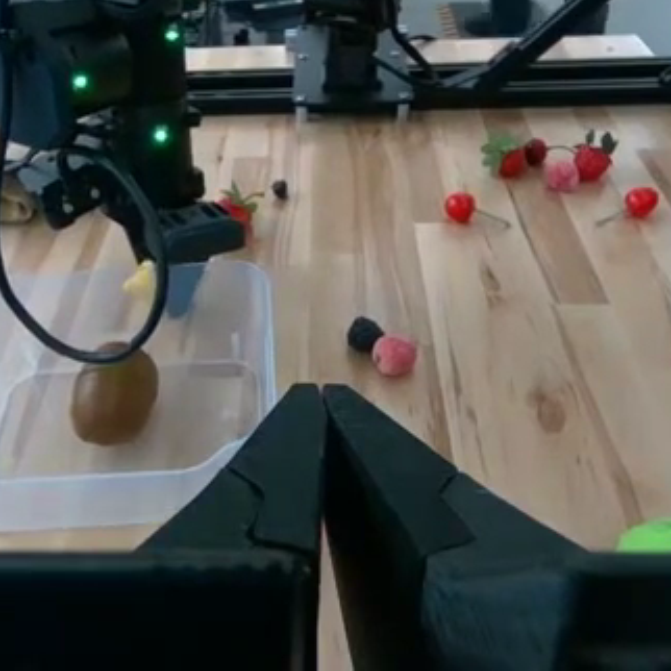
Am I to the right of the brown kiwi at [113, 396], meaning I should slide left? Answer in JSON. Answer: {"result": true}
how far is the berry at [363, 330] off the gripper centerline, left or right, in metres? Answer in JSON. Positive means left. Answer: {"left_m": -0.053}
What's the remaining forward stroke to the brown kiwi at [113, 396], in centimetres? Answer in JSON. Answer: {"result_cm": 26.6}
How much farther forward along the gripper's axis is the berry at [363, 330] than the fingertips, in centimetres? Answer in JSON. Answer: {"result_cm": 33.2}
